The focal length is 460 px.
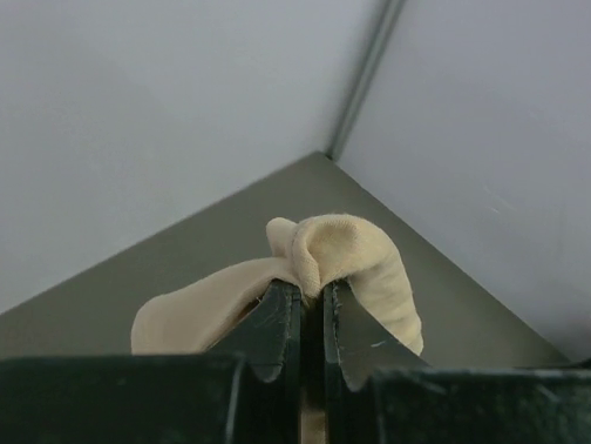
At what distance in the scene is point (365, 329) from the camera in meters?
0.091

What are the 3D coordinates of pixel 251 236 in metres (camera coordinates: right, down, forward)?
(-0.071, 0.024, 0.754)

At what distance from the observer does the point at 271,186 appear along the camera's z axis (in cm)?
84.0

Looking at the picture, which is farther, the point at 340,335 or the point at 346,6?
the point at 346,6

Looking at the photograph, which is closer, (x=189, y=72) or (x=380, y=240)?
(x=380, y=240)

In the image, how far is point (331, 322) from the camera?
95 mm

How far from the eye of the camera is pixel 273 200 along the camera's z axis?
82.0cm

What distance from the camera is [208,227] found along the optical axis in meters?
0.745

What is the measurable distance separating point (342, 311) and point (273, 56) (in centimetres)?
58.3

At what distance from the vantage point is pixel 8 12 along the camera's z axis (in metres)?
0.352

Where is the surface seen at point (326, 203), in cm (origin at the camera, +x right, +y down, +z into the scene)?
(5.8, -3.4, 84.7)

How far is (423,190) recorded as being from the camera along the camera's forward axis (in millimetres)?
851

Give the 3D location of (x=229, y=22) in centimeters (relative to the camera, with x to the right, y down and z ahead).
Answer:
(-7.6, -22.9, 52.5)

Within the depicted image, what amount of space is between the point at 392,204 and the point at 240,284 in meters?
0.811

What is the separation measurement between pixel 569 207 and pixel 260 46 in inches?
20.21

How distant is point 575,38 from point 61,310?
0.756m

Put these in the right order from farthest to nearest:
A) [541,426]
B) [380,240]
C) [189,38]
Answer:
1. [189,38]
2. [380,240]
3. [541,426]

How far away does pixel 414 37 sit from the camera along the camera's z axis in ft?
2.386

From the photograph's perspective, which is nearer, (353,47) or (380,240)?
(380,240)

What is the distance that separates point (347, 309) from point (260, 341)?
25mm

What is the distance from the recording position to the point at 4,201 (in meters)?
0.470

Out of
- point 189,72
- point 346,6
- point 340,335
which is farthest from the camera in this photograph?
point 346,6

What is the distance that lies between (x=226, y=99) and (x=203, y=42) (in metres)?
0.108
